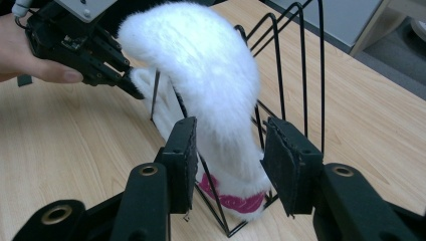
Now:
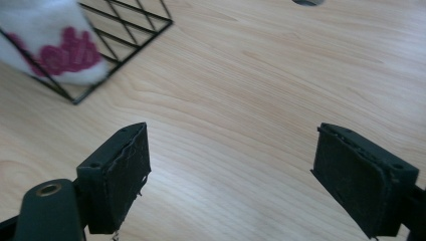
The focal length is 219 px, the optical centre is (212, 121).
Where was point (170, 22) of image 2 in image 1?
hidden
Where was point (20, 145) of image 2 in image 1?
out of view
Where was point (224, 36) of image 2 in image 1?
hidden
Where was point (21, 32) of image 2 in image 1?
[226, 192]
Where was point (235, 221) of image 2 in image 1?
out of view
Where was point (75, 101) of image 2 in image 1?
[229, 235]
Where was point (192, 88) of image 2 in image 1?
out of view
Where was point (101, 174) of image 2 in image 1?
on the gripper
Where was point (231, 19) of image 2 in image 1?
[382, 179]
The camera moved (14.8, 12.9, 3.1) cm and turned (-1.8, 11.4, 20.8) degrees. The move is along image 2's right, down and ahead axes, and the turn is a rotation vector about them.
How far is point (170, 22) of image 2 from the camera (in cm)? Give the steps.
Match in image 1: hidden, so can't triangulate
Depth ≈ 28.3 cm
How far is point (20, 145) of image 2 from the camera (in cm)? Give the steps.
Match in image 1: out of view, so can't triangulate
Depth ≈ 19.1 cm
